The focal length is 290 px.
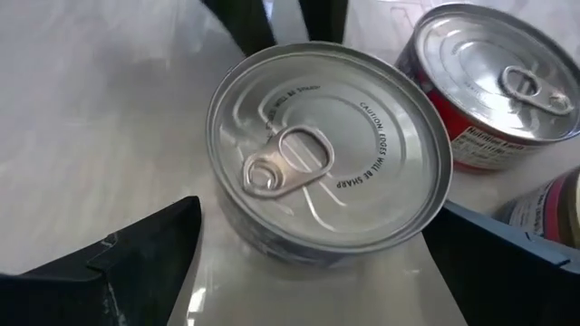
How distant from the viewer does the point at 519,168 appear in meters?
0.151

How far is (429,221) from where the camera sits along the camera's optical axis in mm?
84

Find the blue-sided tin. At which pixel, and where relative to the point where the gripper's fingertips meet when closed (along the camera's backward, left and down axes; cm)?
(328, 148), offset (1.5, -0.2, -2.3)

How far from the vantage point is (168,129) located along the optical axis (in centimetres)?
13.5

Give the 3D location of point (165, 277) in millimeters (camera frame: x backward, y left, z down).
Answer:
(-80, 33, 31)

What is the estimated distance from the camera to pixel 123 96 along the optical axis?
0.460 feet

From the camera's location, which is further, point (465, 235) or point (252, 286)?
point (252, 286)

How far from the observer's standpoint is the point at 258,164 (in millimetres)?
90

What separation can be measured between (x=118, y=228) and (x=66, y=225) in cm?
1.8

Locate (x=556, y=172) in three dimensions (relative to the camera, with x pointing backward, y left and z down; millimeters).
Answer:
(-153, -141, 5)

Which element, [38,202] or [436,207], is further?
[38,202]

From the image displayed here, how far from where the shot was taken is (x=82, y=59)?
147 mm

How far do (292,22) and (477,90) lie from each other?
0.112 meters

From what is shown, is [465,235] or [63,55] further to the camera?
[63,55]

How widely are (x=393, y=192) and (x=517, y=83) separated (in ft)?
0.310

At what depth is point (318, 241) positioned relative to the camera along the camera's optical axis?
82 millimetres

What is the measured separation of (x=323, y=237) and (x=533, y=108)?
114 millimetres

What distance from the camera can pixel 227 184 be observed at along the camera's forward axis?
0.085 metres
